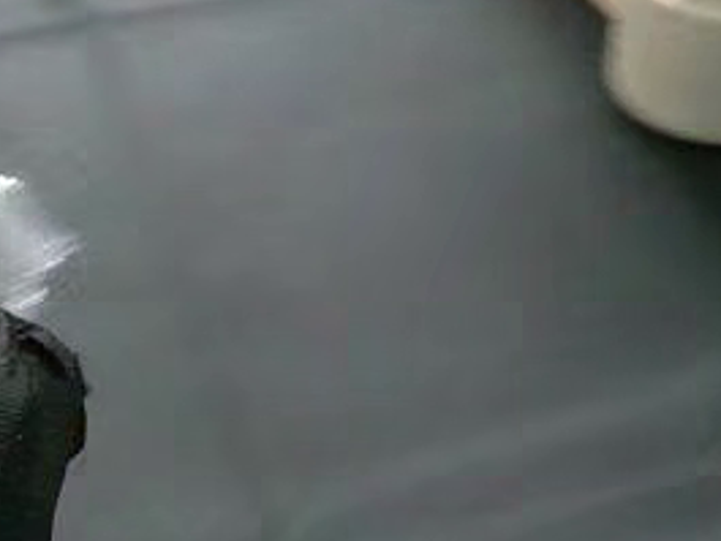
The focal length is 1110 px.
From the look of it, pixel (x=719, y=23) is 24.2 cm from the camera.
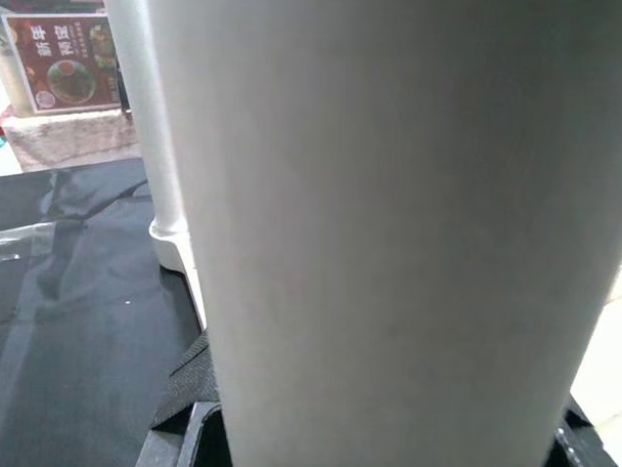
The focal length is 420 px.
From the look of it, pixel (x=546, y=310) is 4.8 cm from the camera.
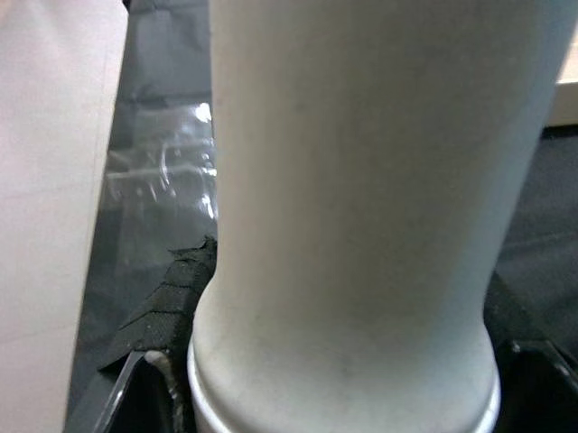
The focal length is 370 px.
From the look of it, pixel (x=191, y=266) is 8.0 cm from the camera.
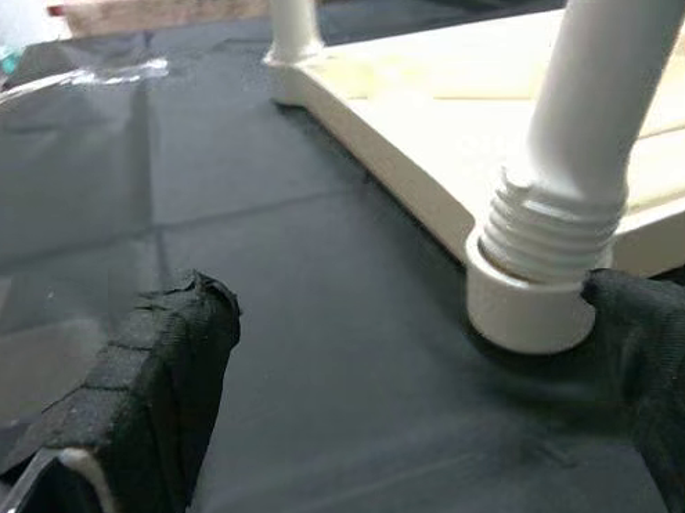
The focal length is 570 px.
From the look of it, pixel (x=172, y=118) is 48.6 cm from the camera.
